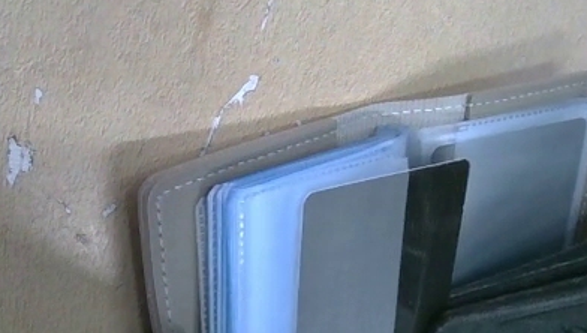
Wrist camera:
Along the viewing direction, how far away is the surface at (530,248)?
20.8 cm
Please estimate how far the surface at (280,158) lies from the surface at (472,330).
7.9 cm
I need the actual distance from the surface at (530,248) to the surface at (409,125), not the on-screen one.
6.6 cm
